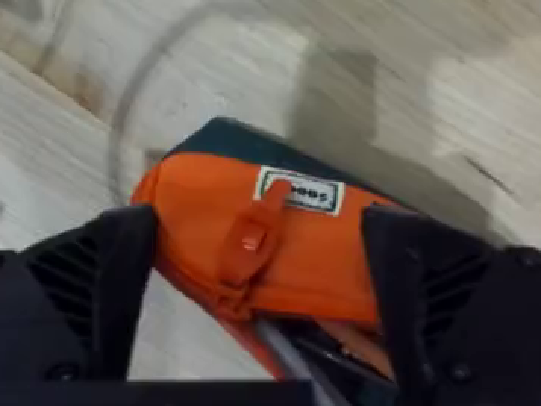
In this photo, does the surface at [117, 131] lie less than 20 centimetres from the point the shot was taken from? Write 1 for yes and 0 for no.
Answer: 0
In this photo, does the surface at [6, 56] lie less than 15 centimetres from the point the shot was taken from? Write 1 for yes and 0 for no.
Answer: 0
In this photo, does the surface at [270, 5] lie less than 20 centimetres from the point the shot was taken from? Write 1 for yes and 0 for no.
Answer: 0
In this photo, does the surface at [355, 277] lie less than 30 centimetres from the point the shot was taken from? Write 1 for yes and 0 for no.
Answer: 1
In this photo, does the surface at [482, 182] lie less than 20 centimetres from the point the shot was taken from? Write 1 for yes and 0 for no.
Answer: 0
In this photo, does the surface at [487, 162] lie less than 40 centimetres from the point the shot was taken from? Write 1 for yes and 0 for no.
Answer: 1
